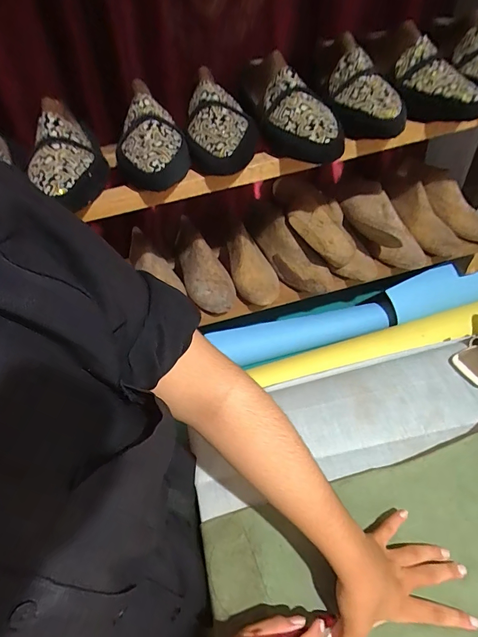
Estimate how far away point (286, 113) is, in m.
0.414
